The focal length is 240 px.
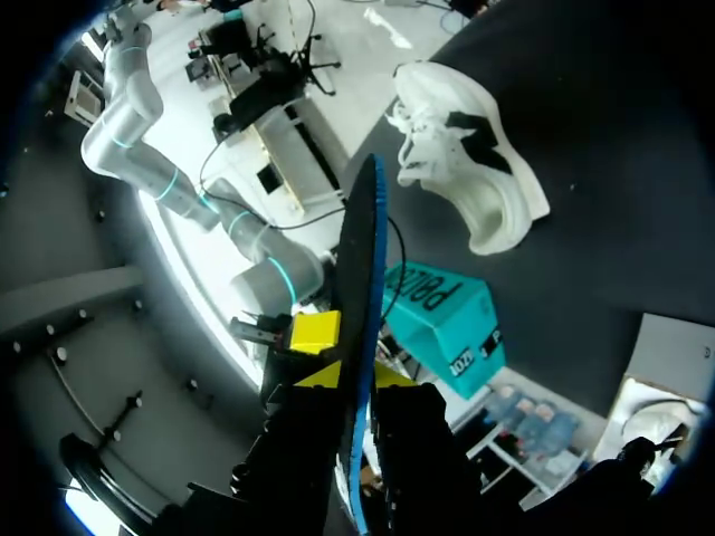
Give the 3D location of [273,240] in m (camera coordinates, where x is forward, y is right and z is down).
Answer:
(0.445, -0.169, -0.067)

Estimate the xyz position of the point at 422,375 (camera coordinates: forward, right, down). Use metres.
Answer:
(3.418, 1.025, 1.618)

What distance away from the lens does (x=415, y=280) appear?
0.628 metres

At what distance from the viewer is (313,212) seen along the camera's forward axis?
3.023 m

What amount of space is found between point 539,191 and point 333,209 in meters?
3.041

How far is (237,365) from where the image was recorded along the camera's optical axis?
257.7 centimetres

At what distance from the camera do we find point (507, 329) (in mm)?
456

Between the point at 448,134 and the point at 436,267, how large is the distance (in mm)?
437

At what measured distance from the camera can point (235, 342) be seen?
9.700 ft

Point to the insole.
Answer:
(363, 247)

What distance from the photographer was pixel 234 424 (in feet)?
8.685

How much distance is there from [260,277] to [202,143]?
3477mm

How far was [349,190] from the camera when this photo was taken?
85.9 centimetres

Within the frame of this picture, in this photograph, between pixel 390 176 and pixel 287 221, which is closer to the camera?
pixel 390 176

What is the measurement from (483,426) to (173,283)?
417.1cm

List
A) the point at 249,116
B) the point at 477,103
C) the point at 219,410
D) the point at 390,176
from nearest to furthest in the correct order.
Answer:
the point at 477,103 < the point at 390,176 < the point at 249,116 < the point at 219,410

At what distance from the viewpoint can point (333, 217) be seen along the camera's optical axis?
3.109 metres

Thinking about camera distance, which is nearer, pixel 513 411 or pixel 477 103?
pixel 477 103
